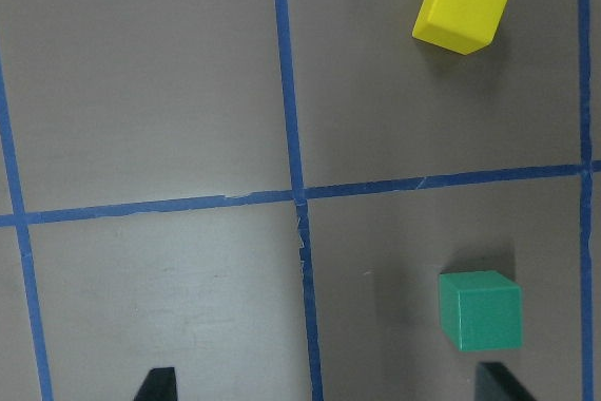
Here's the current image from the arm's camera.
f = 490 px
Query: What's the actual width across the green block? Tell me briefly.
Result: The green block has a width of 6.3 cm.
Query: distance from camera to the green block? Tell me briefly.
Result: The green block lies at roughly 37.0 cm from the camera.
